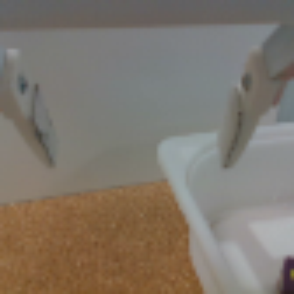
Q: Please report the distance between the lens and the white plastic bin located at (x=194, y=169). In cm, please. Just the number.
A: 35.9
